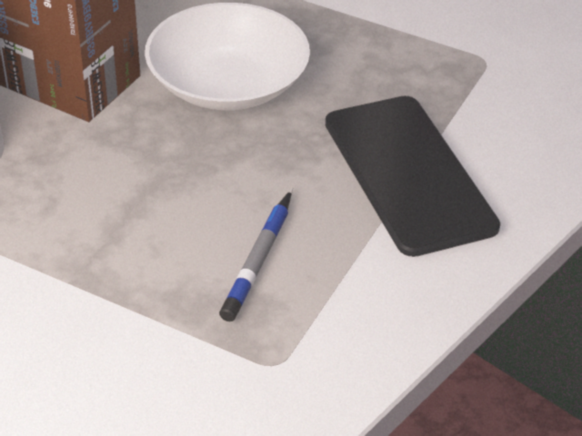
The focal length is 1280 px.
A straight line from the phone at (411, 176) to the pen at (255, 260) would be 13.6 centimeters long.
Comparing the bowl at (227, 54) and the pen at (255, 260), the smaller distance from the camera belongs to the pen.
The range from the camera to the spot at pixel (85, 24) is 87.8 centimeters.
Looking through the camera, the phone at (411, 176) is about 88.5 centimeters away.
